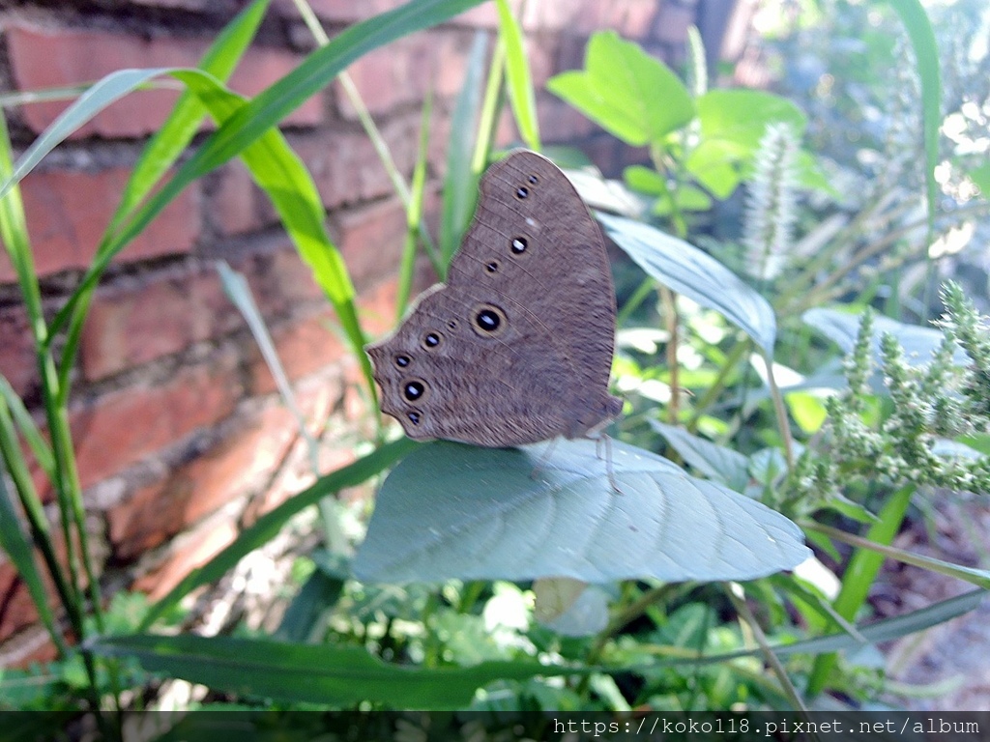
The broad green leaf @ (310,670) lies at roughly 15 cm from the camera.
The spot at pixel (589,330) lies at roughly 15 cm from the camera.
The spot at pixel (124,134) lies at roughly 20 cm from the camera.
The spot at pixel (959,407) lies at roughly 13 cm from the camera.
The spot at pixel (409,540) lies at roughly 11 cm from the camera.
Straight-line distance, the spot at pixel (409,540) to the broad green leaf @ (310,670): 6 cm.
